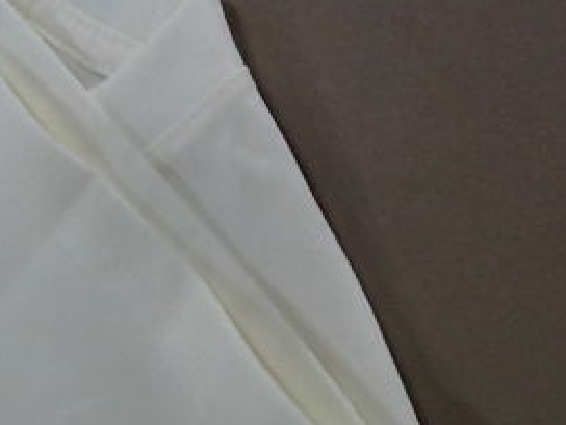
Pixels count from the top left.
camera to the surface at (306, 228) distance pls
Estimated at 21.1 centimetres.
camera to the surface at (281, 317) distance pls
Estimated at 21.3 centimetres.
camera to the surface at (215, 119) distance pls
Estimated at 22.0 centimetres.
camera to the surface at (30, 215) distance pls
Estimated at 24.0 centimetres.
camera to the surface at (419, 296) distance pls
Estimated at 20.2 centimetres.
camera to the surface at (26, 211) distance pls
Estimated at 24.0 centimetres.
